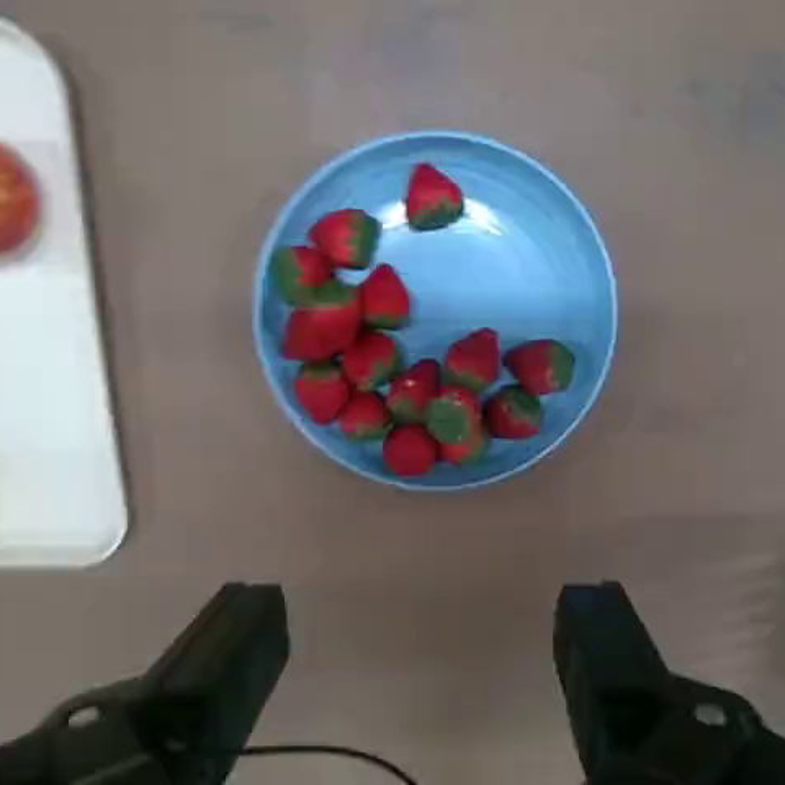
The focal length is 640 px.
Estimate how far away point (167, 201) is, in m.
0.348
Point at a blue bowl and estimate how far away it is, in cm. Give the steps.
Pixel: (520, 269)
Edges: (254, 310), (615, 310)
Apparent size = 615 - 254 = 361 px
Physical size ≈ 19.7 cm
Distance = focal length * physical size / apparent size = 640 * 19.7 / 361 = 34.9 cm
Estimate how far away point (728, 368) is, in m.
0.387
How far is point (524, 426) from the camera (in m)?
0.359
